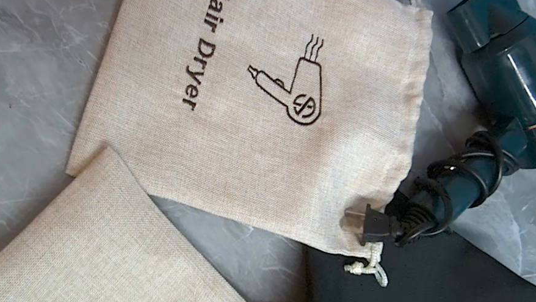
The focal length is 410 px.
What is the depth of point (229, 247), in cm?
28.7
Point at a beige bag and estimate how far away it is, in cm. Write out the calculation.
Pixel: (256, 98)
Edges: (118, 15), (416, 120)
Span in pixels = √((416 - 118)² + (120 - 15)²) = 316 px
Actual span ≈ 23.8 cm
Depth = focal length · actual span / span in pixels = 410 · 23.8 / 316 = 30.9 cm
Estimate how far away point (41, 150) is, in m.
0.245
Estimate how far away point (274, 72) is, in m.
0.312
